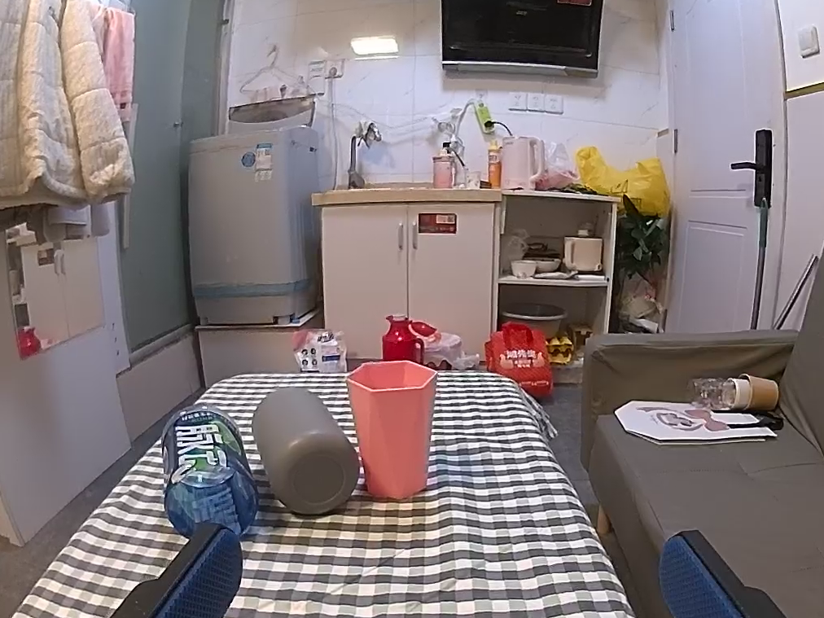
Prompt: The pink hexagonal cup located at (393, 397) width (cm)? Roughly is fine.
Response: Around 6 cm across.

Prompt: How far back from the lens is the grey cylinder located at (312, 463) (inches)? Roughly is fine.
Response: 14 in from the camera.

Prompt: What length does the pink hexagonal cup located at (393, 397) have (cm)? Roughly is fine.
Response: Somewhere around 11 cm.

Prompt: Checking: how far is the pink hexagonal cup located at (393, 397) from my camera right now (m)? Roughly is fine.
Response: Close to 0.36 m.

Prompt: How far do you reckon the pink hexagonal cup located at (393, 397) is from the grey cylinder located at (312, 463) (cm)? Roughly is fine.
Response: Close to 8 cm.

